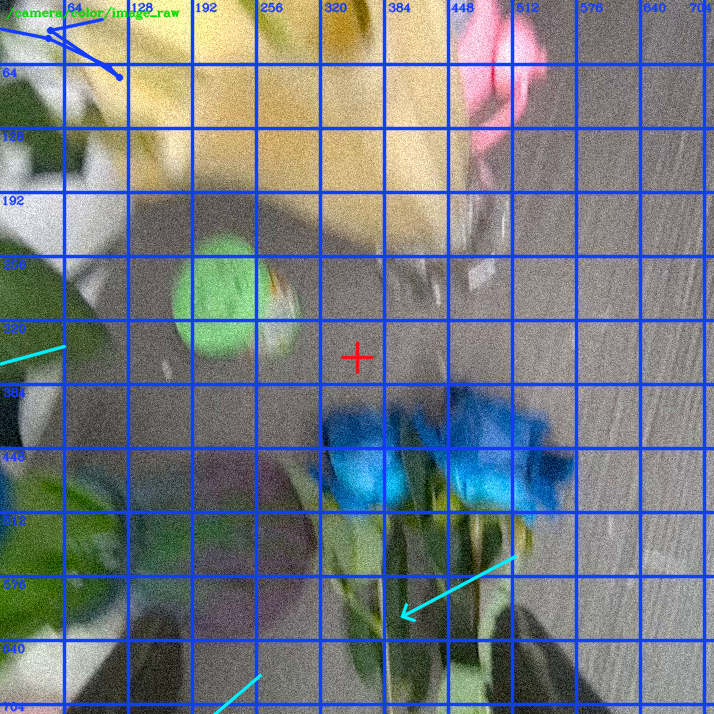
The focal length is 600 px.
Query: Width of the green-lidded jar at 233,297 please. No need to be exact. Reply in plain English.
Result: 79 mm wide.
